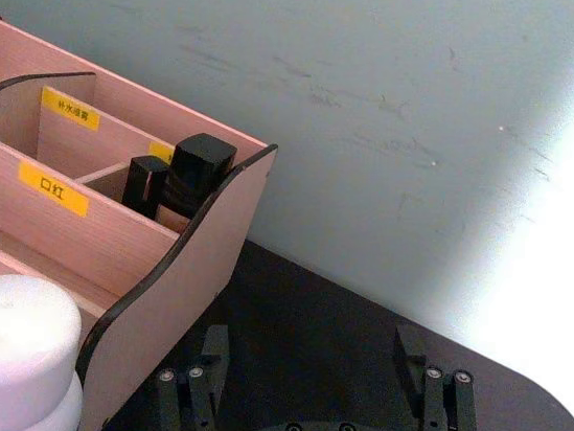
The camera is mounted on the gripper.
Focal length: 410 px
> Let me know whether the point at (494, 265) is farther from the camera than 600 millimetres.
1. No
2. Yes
1
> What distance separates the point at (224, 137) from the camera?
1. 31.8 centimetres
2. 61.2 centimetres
1
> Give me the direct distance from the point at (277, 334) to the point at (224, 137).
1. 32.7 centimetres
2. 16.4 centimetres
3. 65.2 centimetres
2
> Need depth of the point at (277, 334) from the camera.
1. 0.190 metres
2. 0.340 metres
2
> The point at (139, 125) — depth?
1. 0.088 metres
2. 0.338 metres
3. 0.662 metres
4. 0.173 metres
2
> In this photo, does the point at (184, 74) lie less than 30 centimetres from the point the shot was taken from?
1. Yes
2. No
2
